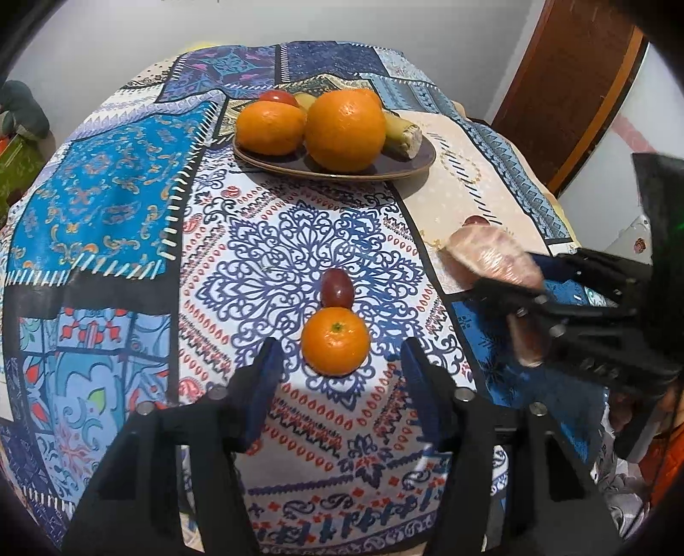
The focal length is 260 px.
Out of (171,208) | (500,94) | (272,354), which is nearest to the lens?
(272,354)

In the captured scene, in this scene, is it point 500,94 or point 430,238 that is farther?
point 500,94

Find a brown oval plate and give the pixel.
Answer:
[401, 169]

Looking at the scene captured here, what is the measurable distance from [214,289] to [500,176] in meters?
0.326

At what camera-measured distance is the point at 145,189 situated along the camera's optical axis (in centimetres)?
17.5

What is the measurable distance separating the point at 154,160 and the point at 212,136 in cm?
7.0

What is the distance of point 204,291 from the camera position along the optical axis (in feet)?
0.462

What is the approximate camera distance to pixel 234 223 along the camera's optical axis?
0.544ft

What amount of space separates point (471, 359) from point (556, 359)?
6.0 centimetres

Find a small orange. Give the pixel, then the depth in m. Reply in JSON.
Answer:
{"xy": [335, 341], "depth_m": 0.116}

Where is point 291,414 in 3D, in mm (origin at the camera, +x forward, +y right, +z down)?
(113, -25, 67)

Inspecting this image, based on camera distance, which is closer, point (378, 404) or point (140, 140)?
point (378, 404)

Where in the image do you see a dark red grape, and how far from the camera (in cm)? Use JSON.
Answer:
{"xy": [337, 288], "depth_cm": 14.2}

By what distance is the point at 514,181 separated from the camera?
0.275m

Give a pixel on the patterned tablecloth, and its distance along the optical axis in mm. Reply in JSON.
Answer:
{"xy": [128, 222], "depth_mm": 154}

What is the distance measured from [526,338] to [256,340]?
0.512 ft

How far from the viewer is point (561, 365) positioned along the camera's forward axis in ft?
0.273

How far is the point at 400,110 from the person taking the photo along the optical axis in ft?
1.074

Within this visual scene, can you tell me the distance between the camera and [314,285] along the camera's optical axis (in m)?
0.157

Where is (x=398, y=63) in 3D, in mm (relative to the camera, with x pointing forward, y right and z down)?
(414, 118, -451)

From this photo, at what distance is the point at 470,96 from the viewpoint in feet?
4.891
